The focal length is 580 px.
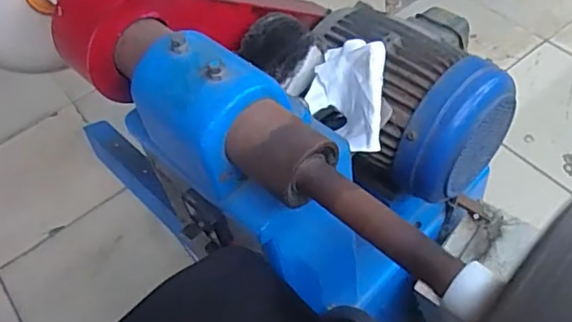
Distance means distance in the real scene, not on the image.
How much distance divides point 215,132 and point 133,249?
1007mm

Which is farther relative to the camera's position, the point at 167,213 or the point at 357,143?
the point at 167,213

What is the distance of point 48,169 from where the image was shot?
1.65 metres

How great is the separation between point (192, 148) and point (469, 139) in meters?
0.38

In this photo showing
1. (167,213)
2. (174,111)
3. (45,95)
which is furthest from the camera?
(45,95)

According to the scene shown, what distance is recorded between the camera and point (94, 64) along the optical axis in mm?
644

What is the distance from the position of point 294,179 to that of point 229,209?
111mm

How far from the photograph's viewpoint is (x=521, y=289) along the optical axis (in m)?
0.31

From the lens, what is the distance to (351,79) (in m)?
0.74

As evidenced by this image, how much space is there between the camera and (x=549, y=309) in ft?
0.99

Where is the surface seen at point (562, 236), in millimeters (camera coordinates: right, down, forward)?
(155, 42, 324)

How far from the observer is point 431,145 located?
75.7cm

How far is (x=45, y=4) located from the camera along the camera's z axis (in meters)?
0.78

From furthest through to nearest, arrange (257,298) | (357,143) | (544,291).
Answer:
(357,143), (257,298), (544,291)

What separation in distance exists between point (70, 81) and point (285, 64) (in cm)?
125.2

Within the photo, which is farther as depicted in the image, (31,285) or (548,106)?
(548,106)

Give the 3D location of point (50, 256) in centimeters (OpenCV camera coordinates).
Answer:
(-59.9, 24.2, 146.9)

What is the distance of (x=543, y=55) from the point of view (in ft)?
5.61

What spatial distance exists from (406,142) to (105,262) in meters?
0.95

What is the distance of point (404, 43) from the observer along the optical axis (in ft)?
2.63

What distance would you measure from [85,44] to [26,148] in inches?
47.15

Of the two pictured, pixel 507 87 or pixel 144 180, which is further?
pixel 144 180

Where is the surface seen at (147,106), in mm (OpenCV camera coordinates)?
(-146, -57, 608)
